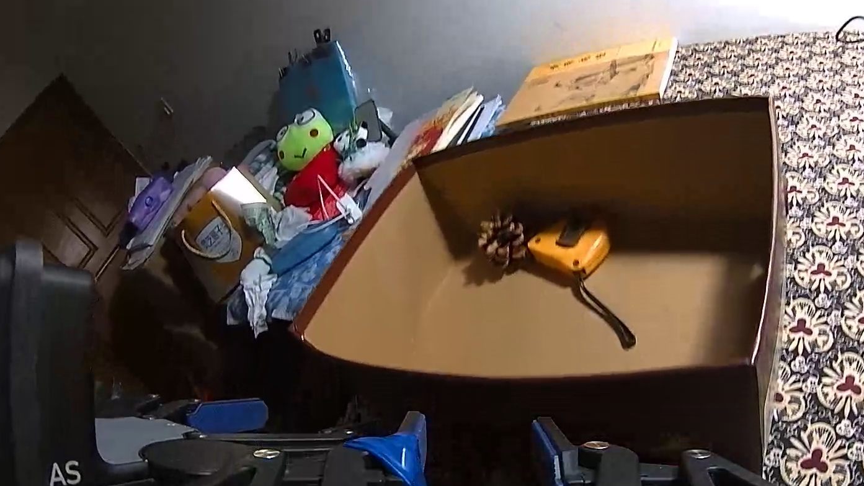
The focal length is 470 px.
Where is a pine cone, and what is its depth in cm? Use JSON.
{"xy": [500, 239], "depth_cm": 39.4}
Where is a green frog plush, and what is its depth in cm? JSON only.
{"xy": [309, 156], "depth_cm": 82.6}
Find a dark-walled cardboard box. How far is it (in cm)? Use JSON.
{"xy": [542, 316], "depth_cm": 35.5}
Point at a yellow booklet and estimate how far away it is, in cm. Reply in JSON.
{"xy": [592, 75], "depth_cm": 57.5}
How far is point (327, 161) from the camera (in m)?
0.768
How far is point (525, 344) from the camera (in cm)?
34.6
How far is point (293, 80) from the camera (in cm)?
88.6
